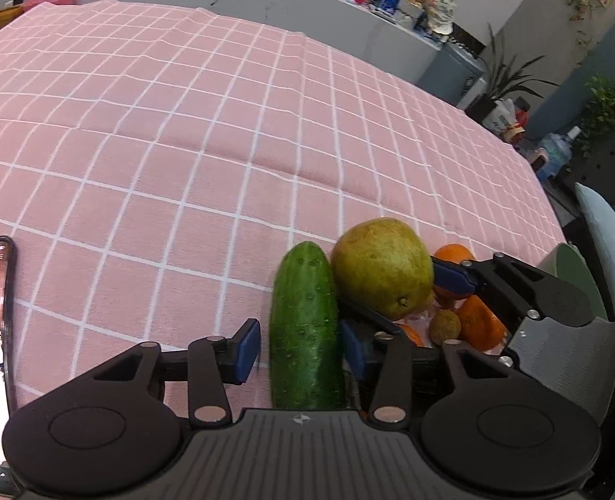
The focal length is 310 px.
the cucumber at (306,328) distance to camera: 5.7 inches
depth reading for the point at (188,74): 11.1 inches
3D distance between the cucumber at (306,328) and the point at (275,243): 3.6 inches
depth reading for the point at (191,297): 7.1 inches
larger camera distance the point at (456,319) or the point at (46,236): the point at (456,319)
